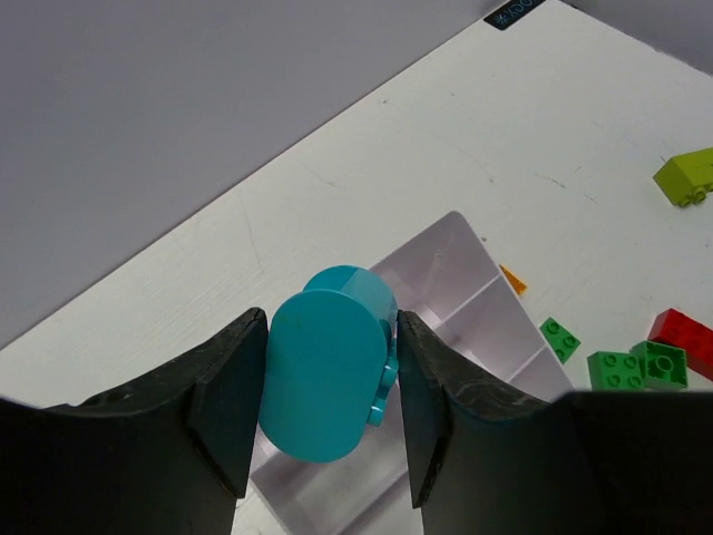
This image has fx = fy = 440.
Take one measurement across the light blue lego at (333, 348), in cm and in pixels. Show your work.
Physical span ≈ 7.0 cm
Opposite edges: (320, 461), (343, 266)
Span in the image = √((343 − 320)² + (461 − 266)²) = 196 px
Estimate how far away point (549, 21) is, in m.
0.578
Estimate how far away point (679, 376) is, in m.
0.341
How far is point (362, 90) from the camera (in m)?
0.500
